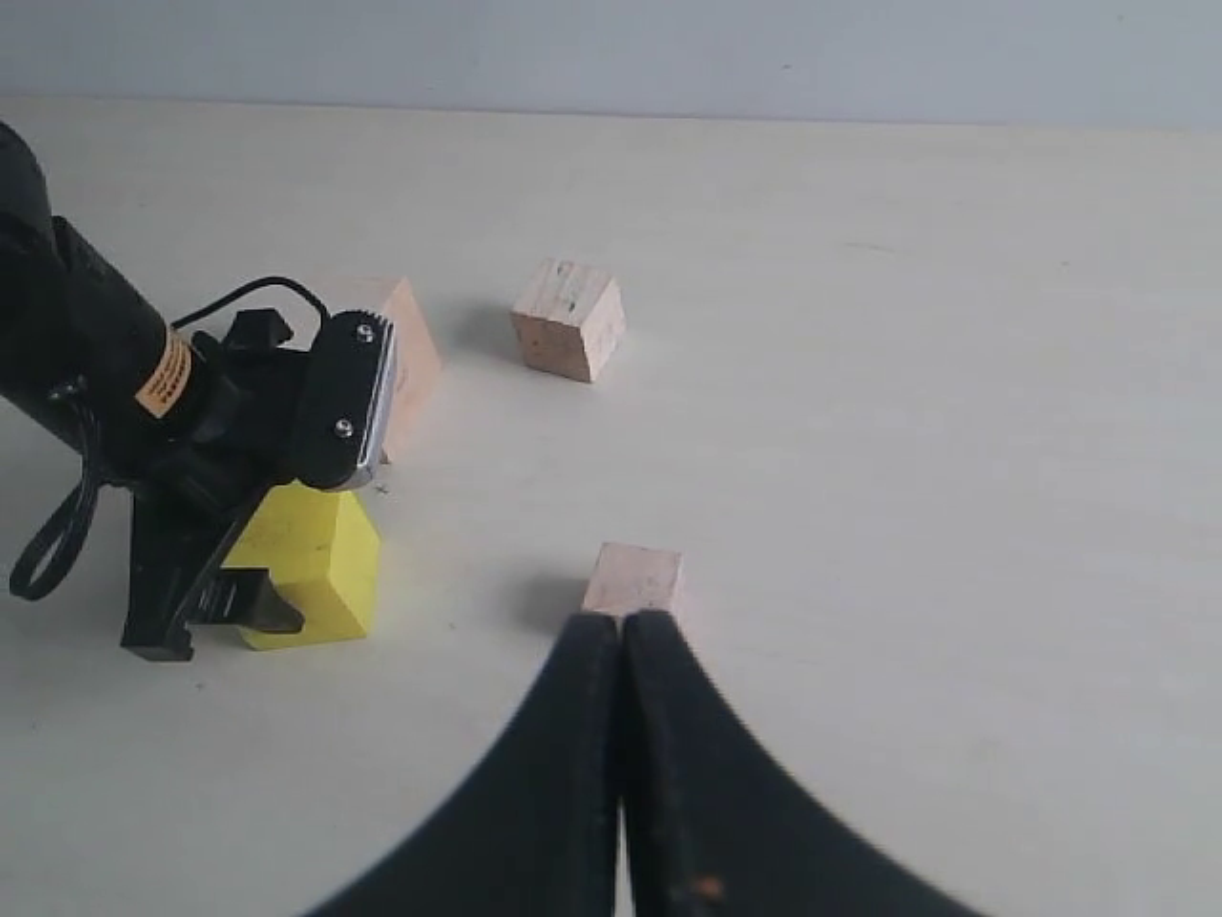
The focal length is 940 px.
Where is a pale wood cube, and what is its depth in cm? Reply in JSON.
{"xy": [569, 323], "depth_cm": 54.1}
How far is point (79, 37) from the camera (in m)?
0.854
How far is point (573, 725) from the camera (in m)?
0.088
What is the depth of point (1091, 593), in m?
0.444
